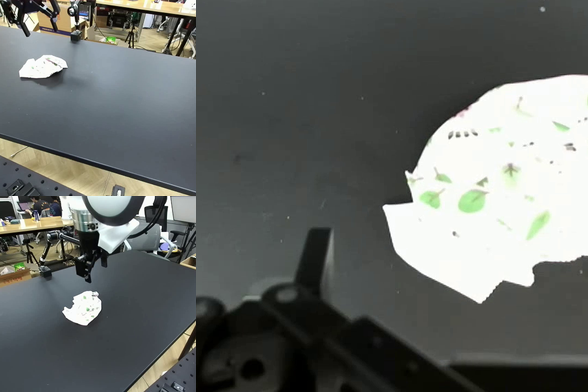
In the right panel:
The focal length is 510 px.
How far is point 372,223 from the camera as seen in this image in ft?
1.126

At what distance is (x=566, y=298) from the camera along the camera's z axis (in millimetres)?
337

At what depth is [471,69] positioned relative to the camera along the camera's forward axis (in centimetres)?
28.7

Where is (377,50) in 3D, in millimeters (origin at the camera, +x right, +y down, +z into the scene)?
(-9, -85, 294)

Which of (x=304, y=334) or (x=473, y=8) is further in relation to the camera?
(x=473, y=8)

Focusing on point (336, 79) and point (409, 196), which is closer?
point (336, 79)

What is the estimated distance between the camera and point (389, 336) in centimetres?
9.5

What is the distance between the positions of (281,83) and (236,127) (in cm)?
4.7

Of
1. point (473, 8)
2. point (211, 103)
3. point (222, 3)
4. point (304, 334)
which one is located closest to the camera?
point (304, 334)

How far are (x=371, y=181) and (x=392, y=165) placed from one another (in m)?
0.018

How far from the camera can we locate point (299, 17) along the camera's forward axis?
0.968 ft

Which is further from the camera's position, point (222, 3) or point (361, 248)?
point (361, 248)

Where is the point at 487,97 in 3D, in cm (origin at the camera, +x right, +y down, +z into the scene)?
(5.4, -5.6, 28.8)

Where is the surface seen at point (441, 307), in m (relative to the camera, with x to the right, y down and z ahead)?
(0.035, 0.079, 0.361)

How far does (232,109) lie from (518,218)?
194 millimetres

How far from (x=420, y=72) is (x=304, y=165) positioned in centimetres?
10.0

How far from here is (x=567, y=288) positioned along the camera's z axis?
333 millimetres

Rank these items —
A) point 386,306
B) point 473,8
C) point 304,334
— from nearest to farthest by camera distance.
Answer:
point 304,334 → point 473,8 → point 386,306

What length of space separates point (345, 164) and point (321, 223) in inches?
1.94

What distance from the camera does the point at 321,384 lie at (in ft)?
0.315

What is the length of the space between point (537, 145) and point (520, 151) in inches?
0.40

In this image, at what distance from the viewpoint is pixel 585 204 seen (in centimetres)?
29.4

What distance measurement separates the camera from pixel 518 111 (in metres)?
0.285
